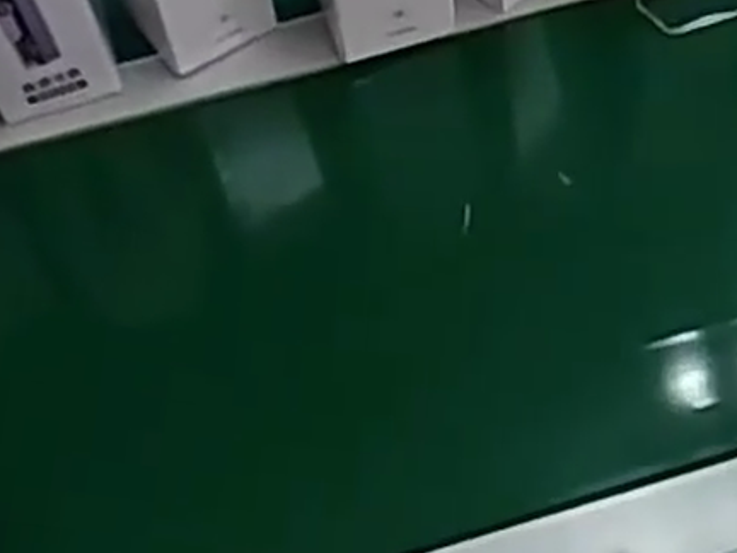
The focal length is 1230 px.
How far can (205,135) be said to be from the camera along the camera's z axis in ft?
2.718

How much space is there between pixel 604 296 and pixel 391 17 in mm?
379

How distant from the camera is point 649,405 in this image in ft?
3.478

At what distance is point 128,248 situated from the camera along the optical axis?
0.871 meters

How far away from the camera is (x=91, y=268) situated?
0.871 meters

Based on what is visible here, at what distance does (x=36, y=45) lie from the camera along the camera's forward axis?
68.5 cm

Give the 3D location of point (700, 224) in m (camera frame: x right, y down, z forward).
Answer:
(0.273, -0.044, 1.000)

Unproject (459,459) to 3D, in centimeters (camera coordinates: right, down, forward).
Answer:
(7.5, 14.7, 101.9)

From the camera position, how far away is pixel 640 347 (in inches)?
41.08

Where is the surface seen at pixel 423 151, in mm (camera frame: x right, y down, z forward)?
(38, -86, 833)

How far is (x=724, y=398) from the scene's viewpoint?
3.444 ft

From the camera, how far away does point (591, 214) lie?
0.944 m

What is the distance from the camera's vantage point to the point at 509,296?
96.4cm
